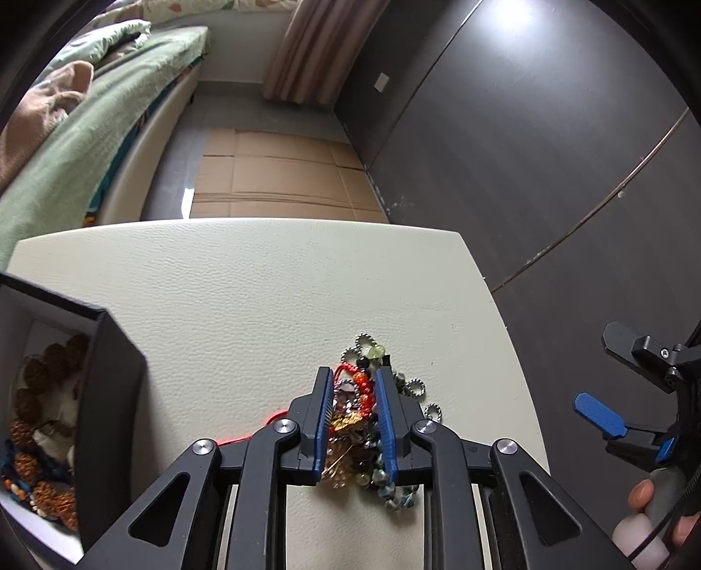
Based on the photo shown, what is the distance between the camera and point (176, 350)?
0.12 meters

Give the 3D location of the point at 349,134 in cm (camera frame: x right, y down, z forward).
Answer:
(-1.8, -87.3, 118.8)

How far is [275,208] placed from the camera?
2.592 feet

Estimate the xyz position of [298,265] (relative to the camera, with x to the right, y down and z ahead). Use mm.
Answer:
(-36, -27, 176)

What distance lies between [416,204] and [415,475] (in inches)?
34.26

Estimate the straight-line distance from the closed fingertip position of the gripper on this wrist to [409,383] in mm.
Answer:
53

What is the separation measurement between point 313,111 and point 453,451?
1.66 m

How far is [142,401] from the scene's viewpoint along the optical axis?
10.0cm

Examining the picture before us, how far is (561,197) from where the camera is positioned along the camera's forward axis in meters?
0.41

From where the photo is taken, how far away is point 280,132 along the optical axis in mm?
1014

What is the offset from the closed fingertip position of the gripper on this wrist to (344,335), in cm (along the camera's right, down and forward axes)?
(-0.5, -1.6, 3.5)

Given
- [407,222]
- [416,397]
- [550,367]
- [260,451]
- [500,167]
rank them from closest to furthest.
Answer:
[260,451], [416,397], [550,367], [500,167], [407,222]

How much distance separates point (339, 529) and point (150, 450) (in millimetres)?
107

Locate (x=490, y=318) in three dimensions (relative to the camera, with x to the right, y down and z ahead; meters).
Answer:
(0.127, 0.012, 0.227)

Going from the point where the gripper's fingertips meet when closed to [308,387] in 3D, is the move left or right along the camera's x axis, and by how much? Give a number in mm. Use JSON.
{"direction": "left", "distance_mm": 24}

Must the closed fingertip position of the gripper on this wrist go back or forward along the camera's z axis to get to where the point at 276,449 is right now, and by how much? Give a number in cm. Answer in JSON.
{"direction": "back", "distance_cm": 6.3}

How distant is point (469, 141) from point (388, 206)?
421 millimetres

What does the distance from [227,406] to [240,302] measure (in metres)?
0.06

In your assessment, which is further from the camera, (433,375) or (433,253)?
(433,253)

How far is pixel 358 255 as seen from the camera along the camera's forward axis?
20.0 cm

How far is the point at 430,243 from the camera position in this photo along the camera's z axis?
0.796 ft

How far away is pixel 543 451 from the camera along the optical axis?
0.18 metres

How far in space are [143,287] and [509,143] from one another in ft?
2.41

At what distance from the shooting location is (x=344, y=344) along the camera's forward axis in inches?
6.42

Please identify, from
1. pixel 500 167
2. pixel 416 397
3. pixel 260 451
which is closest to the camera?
pixel 260 451

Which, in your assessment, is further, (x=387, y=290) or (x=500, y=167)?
(x=500, y=167)

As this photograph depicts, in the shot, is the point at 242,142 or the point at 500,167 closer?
the point at 500,167
